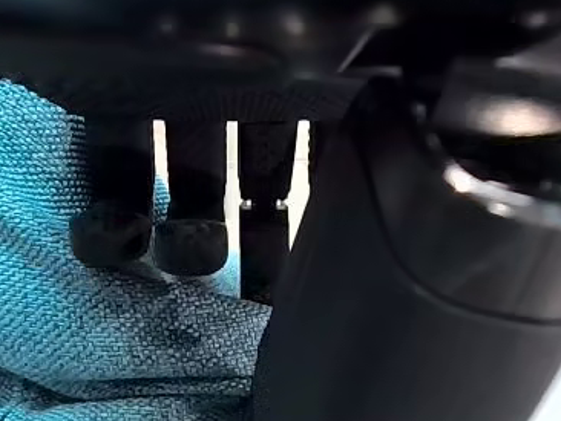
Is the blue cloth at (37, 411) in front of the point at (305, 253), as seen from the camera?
No.

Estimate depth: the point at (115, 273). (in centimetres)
About 9.0 cm.

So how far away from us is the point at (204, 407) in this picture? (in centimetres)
About 8.9 cm.

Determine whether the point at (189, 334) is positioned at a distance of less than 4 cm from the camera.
No.

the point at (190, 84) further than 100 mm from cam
No.

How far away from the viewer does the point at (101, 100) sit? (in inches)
About 2.7 in.

